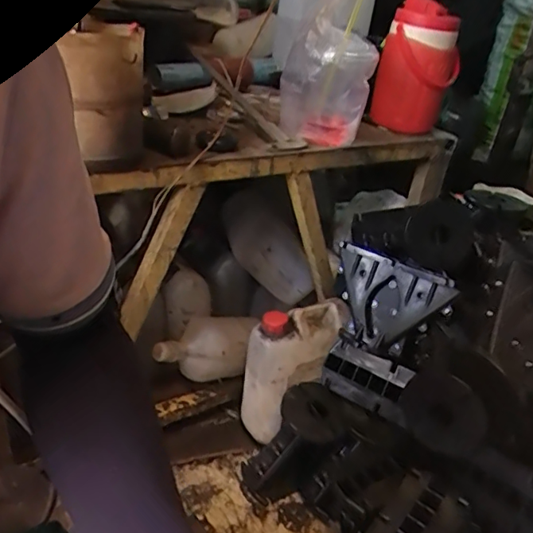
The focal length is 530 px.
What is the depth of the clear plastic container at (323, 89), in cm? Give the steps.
Opposite edges: (344, 30), (306, 141)
Physical span ≈ 19.0 cm
Span in the image = sqrt((344 - 306)^2 + (141 - 30)^2) = 117 px
Depth = focal length * physical span / span in the image = 530 * 19.0 / 117 = 86.1 cm
